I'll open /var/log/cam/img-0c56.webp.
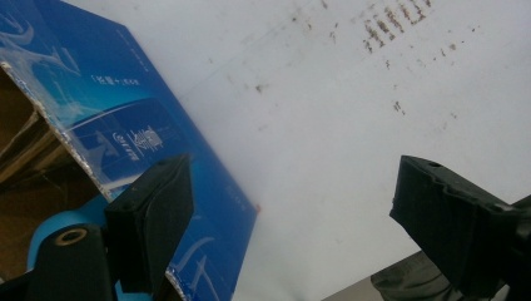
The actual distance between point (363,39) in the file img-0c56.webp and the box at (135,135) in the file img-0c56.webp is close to 22.8 centimeters.
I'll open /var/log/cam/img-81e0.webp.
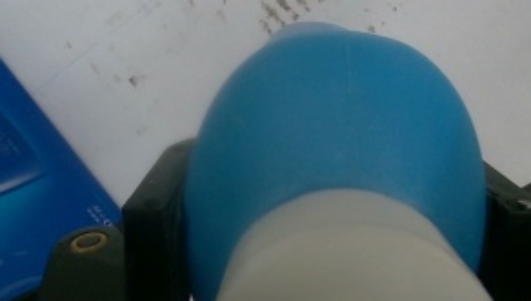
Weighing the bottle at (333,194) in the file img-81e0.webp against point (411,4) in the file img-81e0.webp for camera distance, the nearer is the bottle at (333,194) in the file img-81e0.webp.
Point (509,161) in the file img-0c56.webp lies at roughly 28.6 centimeters from the camera.
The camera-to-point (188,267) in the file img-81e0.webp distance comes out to 8.5 centimeters.
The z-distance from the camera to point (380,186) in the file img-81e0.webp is 7.1 centimeters.
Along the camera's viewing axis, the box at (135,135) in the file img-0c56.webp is 18.6 centimeters out.
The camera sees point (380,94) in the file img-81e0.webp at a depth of 7.7 centimeters.
